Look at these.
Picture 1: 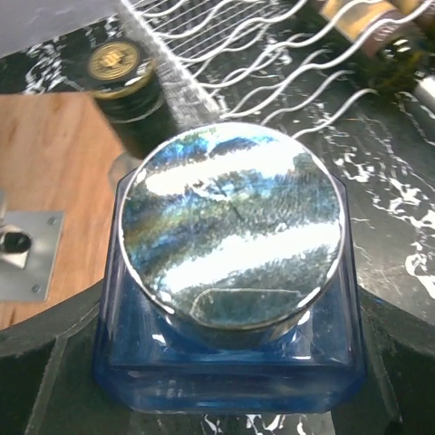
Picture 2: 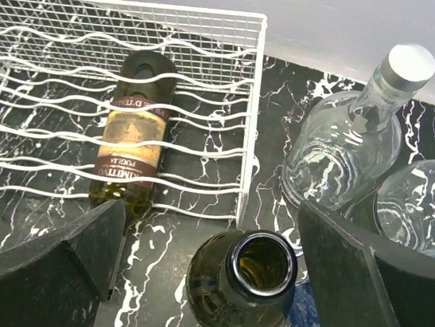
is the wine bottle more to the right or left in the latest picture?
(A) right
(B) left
B
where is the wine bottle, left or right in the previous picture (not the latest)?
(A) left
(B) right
B
